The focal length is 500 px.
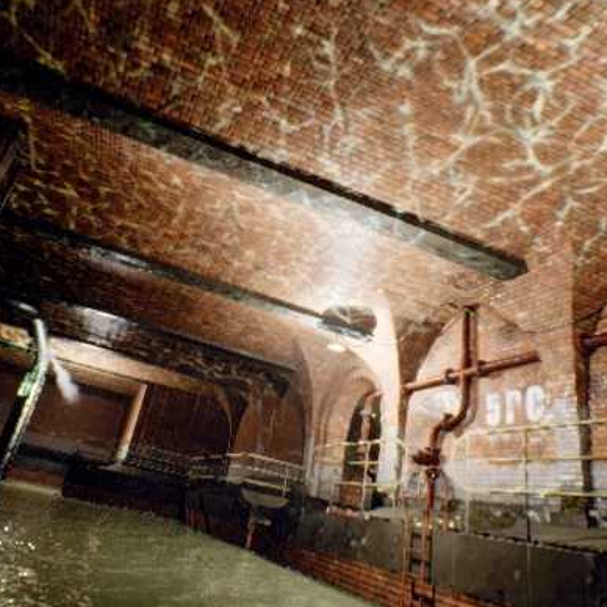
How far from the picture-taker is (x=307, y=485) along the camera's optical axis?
1677 cm

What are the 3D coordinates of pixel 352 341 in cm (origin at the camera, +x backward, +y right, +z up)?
(-1425, 131, -99)

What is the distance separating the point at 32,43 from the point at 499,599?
8917 mm

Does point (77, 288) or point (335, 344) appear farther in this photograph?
point (77, 288)

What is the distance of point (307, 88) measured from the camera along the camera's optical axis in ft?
20.9

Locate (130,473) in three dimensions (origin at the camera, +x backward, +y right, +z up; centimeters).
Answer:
(-2265, -784, -750)

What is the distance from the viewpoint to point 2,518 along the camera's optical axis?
1073 inches

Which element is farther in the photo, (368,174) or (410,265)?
(410,265)

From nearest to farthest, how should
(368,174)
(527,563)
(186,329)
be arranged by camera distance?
(527,563) < (368,174) < (186,329)

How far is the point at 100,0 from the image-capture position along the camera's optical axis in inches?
217

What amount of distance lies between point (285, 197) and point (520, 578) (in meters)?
5.82

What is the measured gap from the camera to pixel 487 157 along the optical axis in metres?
7.17

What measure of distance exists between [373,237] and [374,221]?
994 mm

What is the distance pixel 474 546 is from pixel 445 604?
0.97 m

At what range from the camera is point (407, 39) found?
558 centimetres

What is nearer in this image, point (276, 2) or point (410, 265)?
point (276, 2)

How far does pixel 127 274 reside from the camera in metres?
13.4

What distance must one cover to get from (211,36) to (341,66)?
1.65m

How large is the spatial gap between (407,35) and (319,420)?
13571mm

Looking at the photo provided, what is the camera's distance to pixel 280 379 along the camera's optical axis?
68.8 feet

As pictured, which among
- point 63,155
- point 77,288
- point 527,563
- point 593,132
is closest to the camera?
point 527,563

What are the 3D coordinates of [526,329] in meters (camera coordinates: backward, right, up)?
(-9.58, 4.02, -0.41)

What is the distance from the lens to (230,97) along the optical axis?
6.56 meters
